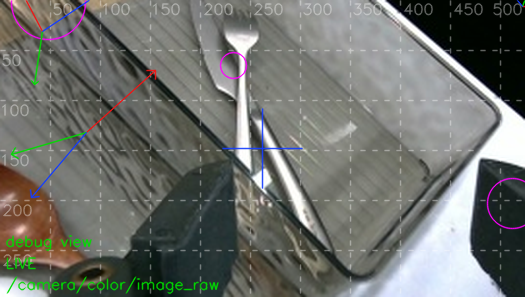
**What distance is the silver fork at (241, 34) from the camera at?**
310 mm

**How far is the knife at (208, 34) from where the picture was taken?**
320 mm

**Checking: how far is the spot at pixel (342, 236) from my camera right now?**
258 mm

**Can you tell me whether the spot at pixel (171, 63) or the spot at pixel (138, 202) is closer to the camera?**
The spot at pixel (138, 202)

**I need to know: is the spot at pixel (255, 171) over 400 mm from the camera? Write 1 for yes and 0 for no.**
0

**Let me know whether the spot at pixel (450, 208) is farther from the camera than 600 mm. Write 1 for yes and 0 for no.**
0

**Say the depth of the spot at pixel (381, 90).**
300 mm

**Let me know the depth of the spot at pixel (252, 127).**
284 mm

